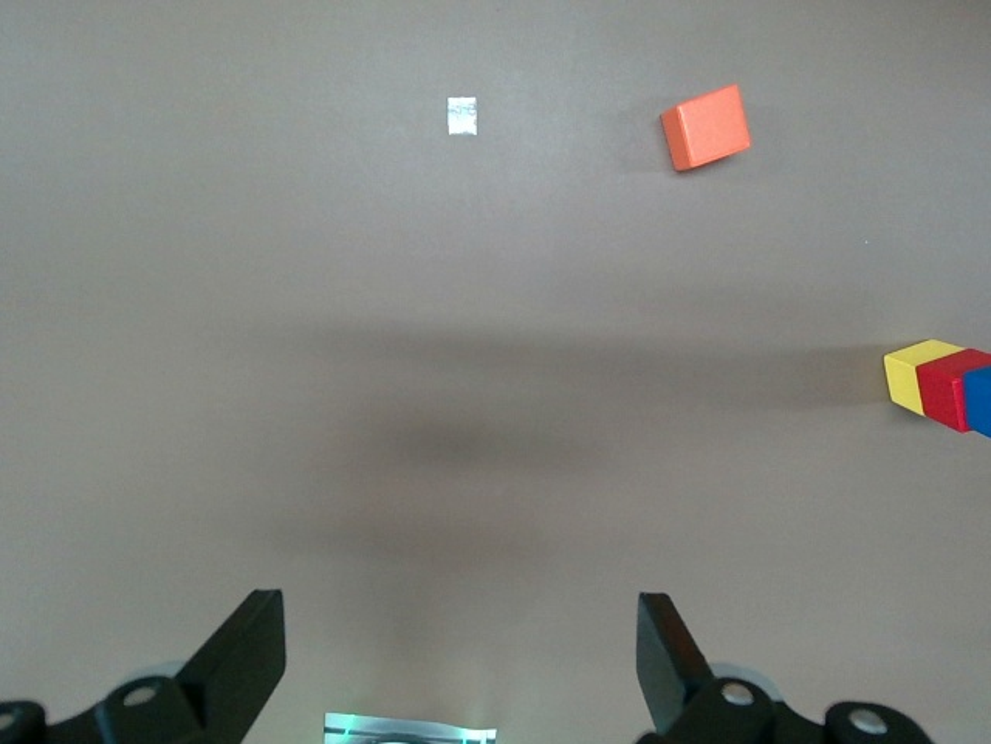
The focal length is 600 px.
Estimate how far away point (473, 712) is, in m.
0.681
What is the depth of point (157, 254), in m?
0.541
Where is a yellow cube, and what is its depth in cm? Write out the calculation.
Pixel: (900, 363)
Opposite edges: (894, 402), (931, 339)
Size in pixels = √((931 − 894)² + (402 − 339)²) = 73 px
Actual size ≈ 6.5 cm
Distance = focal length × actual size ÷ size in pixels = 600 × 6.5 ÷ 73 = 53.4 cm
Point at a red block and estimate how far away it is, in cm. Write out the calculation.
Pixel: (940, 378)
Opposite edges: (936, 421), (958, 352)
Size in pixels = √((958 − 936)² + (421 − 352)²) = 72 px
Actual size ≈ 6.2 cm
Distance = focal length × actual size ÷ size in pixels = 600 × 6.2 ÷ 72 = 51.7 cm
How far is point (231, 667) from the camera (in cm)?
12.1
